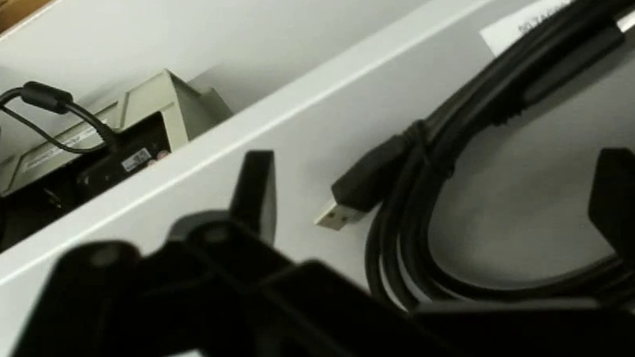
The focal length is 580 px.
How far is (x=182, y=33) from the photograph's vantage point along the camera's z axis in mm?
520

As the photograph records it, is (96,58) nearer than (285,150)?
No

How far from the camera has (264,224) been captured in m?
0.13

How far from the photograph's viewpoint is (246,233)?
0.12 metres

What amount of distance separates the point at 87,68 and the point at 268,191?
447 mm

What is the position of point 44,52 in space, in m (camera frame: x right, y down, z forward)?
(-0.235, -0.110, 0.508)

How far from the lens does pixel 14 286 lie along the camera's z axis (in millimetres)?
208

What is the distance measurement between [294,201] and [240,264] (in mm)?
106

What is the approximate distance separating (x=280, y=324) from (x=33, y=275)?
0.15m

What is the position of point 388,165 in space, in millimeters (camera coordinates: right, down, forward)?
(24, -5, 196)

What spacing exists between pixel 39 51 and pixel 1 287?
14.08 inches

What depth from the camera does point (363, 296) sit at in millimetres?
90

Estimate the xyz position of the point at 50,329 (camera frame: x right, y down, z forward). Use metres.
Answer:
(-0.040, 0.023, 0.091)

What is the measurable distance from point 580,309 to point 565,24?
10.5 centimetres

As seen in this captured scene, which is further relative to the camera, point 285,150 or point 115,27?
point 115,27

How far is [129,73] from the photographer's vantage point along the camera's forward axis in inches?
20.97

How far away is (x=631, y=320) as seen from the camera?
0.09 metres

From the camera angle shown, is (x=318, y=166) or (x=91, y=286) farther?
(x=318, y=166)

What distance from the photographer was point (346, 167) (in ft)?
0.68

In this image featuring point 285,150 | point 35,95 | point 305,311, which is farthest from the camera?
point 35,95

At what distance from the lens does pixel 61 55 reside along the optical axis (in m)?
0.51

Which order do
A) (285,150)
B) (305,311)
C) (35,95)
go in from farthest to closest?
(35,95)
(285,150)
(305,311)

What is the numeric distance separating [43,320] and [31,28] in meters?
0.47
